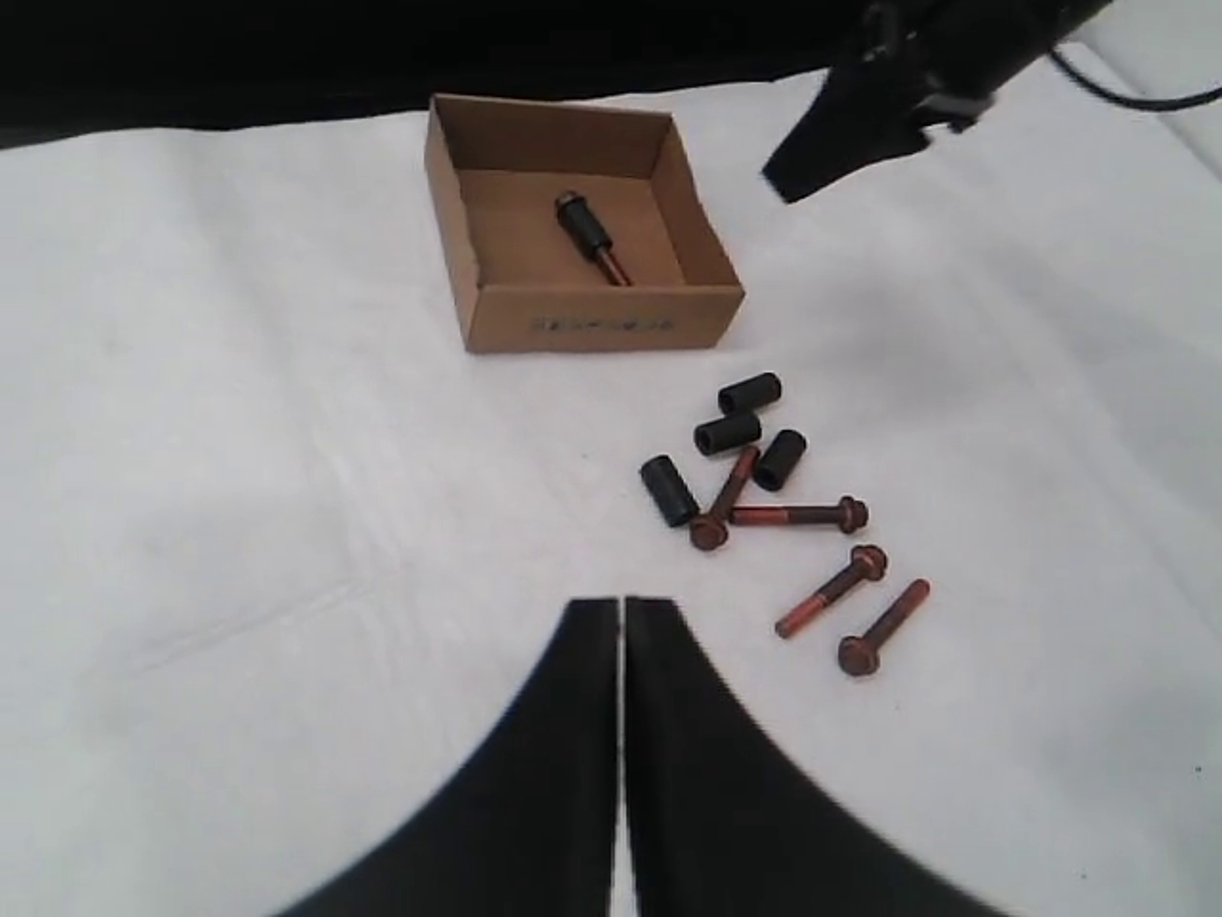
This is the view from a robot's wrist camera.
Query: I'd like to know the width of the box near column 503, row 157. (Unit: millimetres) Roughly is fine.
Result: 153 millimetres
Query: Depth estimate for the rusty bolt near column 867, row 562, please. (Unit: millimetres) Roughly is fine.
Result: 469 millimetres
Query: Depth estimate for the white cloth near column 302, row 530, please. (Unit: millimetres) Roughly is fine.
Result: 414 millimetres
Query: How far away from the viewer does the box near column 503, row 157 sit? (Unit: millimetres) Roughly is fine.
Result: 567 millimetres
